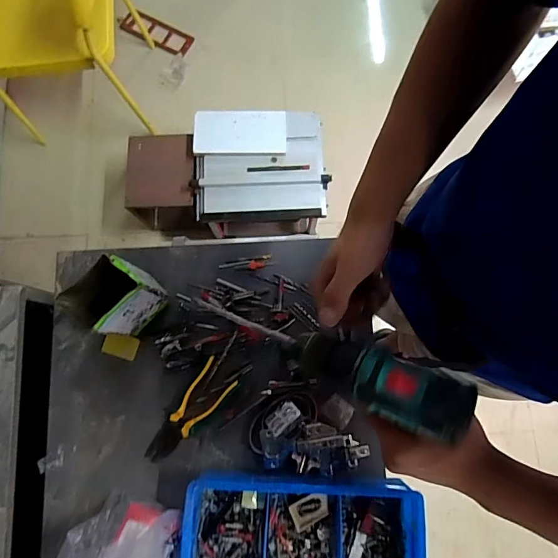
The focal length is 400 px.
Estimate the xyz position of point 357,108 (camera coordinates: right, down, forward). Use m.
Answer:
(0.400, -0.876, 2.066)

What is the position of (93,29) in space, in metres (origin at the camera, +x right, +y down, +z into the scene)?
(-0.488, -0.657, 1.062)

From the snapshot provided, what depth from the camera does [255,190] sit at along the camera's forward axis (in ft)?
4.070

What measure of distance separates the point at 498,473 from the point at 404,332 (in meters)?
0.326

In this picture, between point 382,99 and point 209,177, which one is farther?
point 382,99

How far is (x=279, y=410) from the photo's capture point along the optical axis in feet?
2.201

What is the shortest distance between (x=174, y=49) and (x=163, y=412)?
1488 mm

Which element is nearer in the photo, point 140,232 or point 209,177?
point 209,177

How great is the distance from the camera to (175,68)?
5.277 feet

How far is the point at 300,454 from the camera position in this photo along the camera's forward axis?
0.643 meters

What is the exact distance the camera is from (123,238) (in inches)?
59.21

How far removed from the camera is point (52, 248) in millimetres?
1521

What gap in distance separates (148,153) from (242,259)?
0.749 m

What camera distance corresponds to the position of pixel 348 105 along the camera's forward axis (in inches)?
81.60

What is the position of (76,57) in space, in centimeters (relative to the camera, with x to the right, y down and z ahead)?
(-60.1, -65.6, 119.6)

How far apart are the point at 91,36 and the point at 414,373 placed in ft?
3.959

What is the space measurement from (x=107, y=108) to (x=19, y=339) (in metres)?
1.263

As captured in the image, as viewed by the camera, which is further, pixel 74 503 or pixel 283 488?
pixel 74 503

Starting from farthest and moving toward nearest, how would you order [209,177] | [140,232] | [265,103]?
[265,103], [140,232], [209,177]

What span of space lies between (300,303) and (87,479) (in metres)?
0.455

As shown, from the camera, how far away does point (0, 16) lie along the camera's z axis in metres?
1.106

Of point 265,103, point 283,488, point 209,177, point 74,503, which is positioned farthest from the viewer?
point 265,103

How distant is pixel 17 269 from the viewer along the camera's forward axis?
58.84 inches
